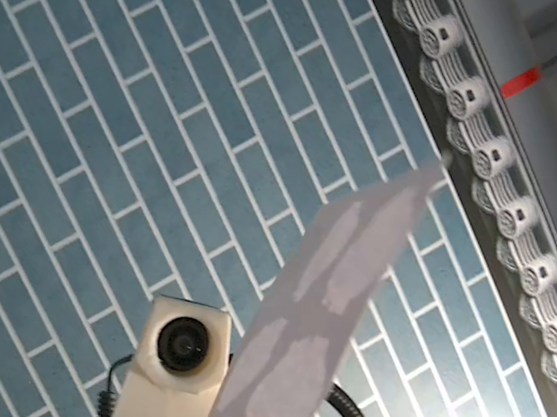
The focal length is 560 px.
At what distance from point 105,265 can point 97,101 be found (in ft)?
0.600

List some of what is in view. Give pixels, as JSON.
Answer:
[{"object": "sheet", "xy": [302, 356]}]

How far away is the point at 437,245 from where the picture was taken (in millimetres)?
807

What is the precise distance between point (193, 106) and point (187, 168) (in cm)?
7.1

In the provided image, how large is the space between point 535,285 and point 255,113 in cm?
43.3

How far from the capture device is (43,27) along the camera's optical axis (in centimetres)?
64.6

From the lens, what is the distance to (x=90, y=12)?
2.197 feet

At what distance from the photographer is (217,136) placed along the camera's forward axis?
0.712 meters

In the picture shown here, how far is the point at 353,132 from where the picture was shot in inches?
30.85

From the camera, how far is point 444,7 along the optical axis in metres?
0.830

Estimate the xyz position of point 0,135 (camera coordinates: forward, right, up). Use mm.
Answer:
(612, -322, 81)

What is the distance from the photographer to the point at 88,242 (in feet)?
2.084

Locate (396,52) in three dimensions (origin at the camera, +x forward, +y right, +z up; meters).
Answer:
(0.824, 0.139, 0.181)

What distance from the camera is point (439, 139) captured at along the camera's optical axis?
83.1cm

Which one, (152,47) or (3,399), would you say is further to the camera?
(152,47)

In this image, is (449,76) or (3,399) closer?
(3,399)

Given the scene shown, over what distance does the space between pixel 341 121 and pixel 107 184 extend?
0.312 metres

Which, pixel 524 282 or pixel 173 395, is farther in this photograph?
pixel 524 282
